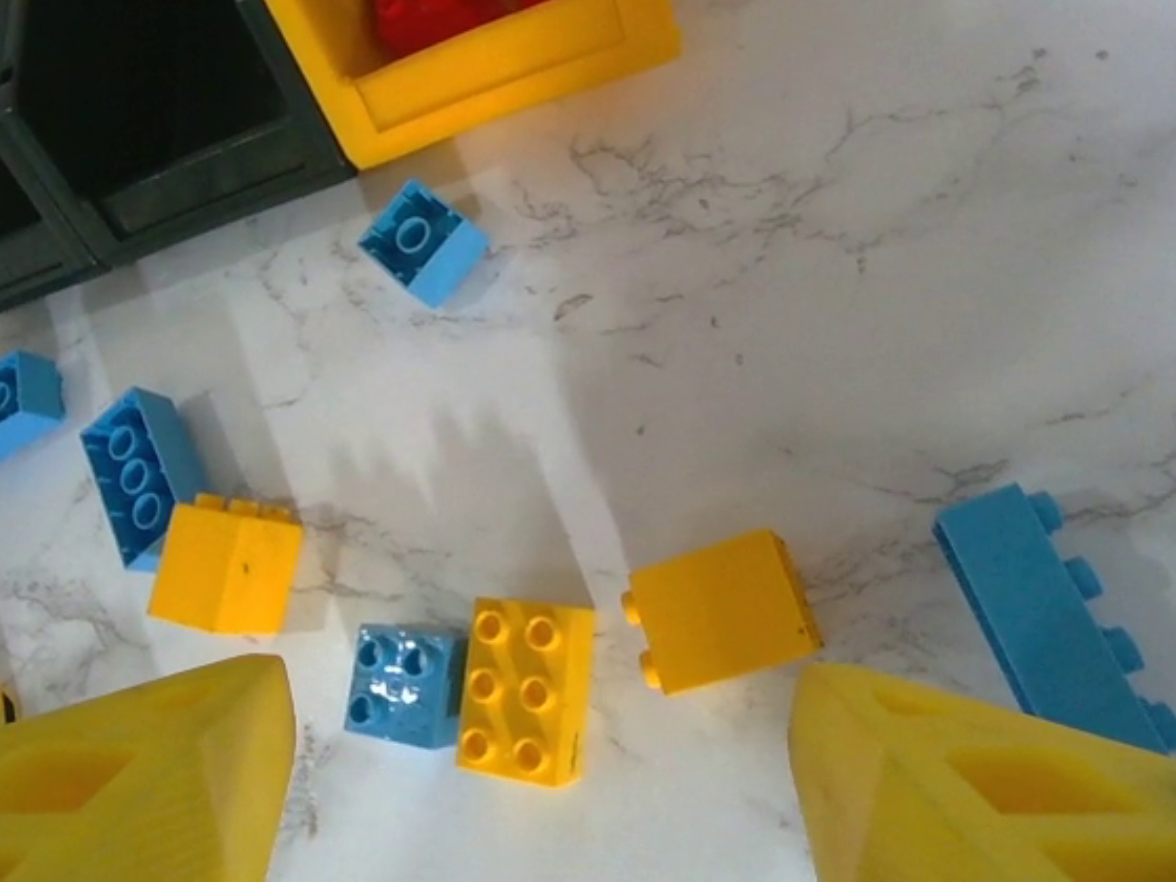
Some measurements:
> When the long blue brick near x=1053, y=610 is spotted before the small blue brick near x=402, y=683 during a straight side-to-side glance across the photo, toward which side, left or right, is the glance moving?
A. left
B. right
A
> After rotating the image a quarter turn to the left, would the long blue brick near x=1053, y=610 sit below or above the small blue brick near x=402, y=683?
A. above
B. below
A
